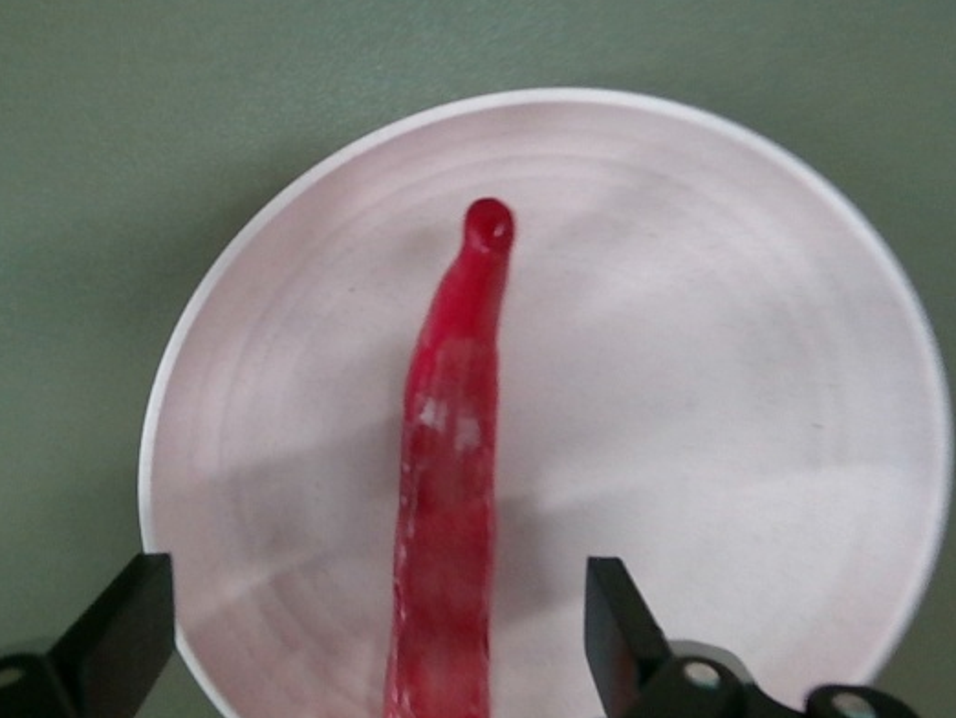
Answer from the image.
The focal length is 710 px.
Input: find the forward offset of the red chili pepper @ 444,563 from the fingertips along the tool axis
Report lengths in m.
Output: 0.008 m
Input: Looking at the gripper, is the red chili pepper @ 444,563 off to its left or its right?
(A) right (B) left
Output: (A)
